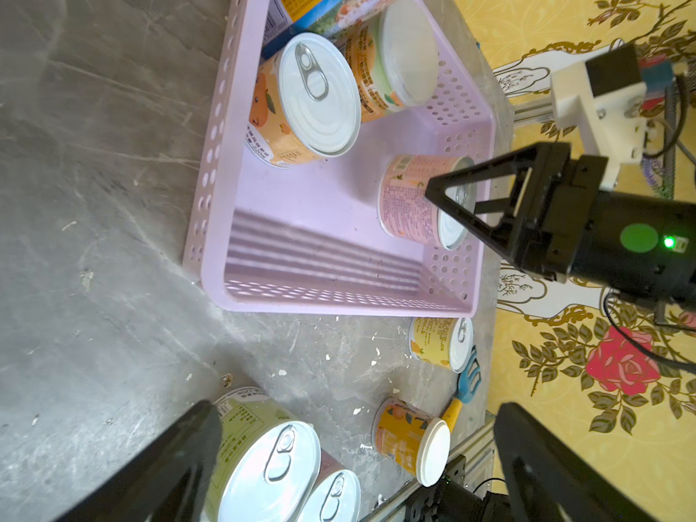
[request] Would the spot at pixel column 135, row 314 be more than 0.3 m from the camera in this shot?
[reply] no
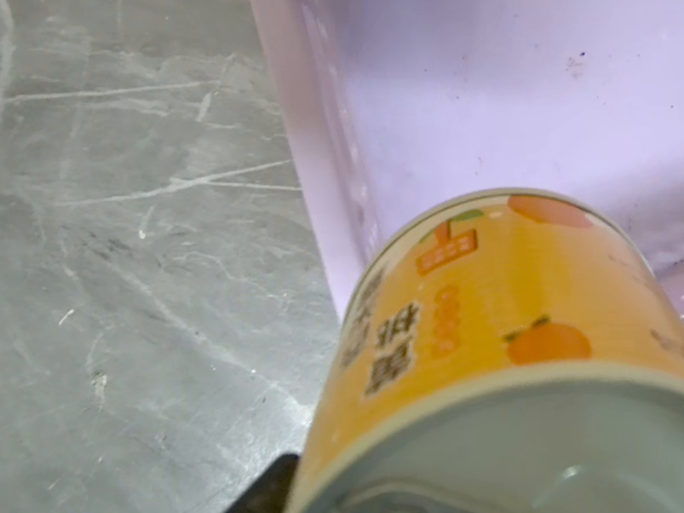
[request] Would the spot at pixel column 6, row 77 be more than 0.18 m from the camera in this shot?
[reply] yes
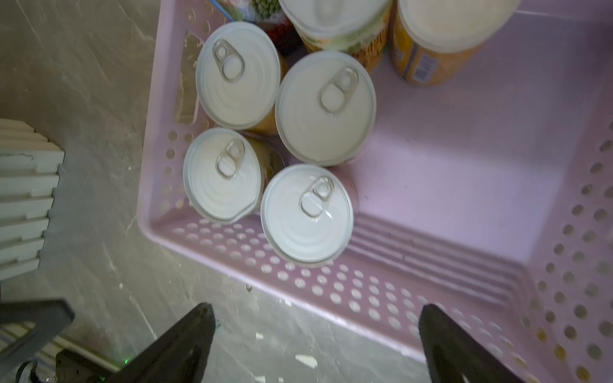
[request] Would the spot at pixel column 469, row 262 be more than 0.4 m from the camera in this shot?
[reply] no
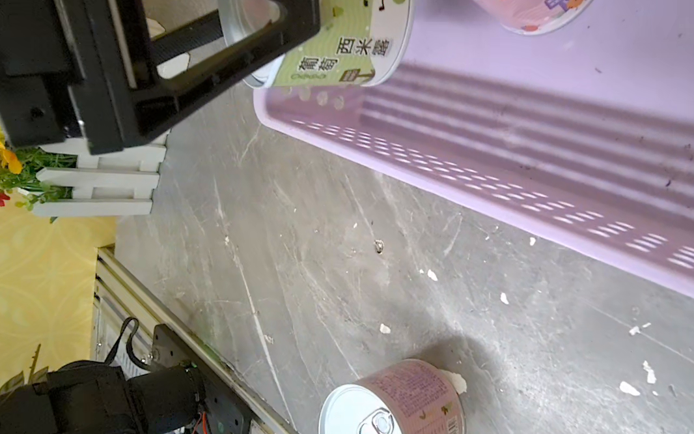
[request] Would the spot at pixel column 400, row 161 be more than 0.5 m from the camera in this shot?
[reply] no
